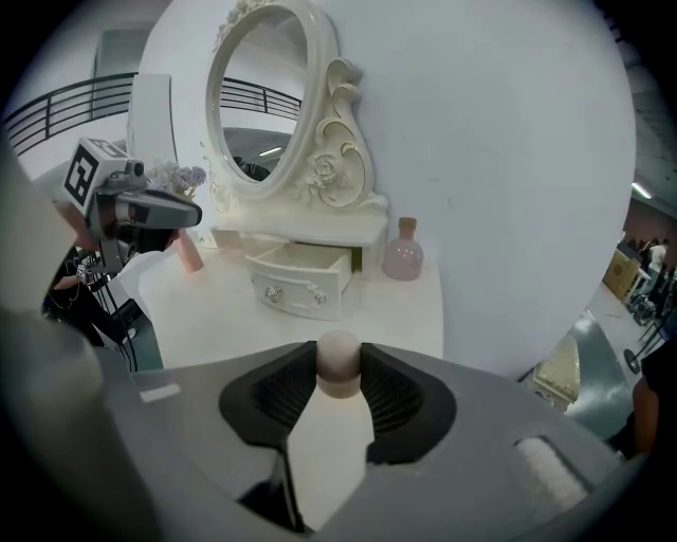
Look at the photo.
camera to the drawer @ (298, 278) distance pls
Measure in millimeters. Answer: 202 millimeters
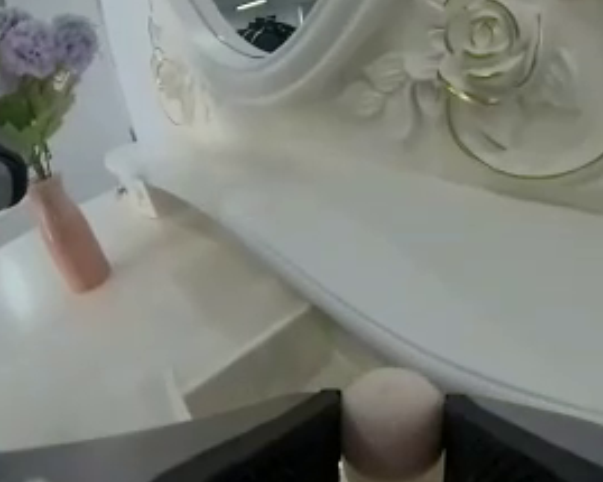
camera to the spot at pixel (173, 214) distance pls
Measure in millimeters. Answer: 510 millimeters
